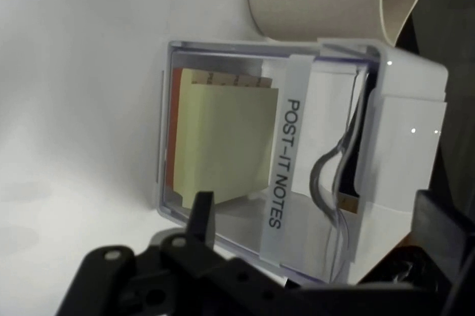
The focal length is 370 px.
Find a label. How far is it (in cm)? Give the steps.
Position in the image: (276, 215)
Endpoints: (269, 262), (299, 55)
Size in pixels = √((299 − 269)² + (262 − 55)²) = 209 px
Actual size ≈ 10.1 cm
Distance from the camera = focal length × actual size ÷ size in pixels = 370 × 10.1 ÷ 209 = 17.9 cm
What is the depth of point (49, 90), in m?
0.182
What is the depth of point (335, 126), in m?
0.161
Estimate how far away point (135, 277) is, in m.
0.107
